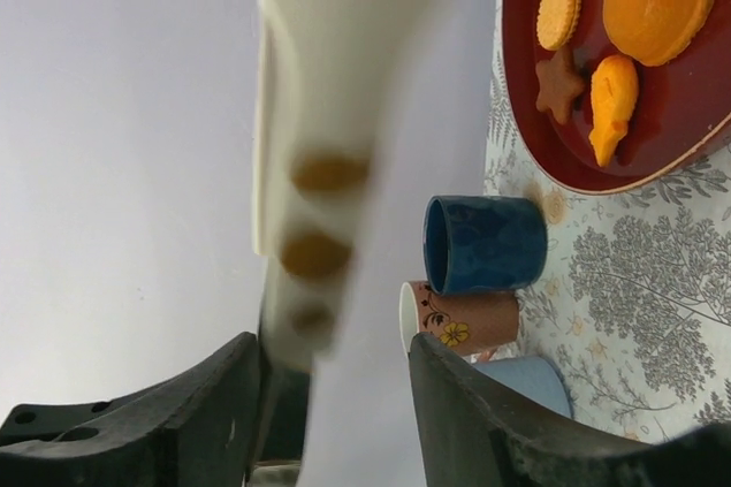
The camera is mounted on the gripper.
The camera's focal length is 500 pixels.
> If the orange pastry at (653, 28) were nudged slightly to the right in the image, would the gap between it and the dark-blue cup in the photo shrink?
No.
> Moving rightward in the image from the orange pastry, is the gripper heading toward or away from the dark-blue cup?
Away from.
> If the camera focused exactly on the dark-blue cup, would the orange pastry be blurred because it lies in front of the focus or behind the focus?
In front of the focus.
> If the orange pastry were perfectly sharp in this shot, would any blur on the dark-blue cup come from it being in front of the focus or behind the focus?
Behind the focus.
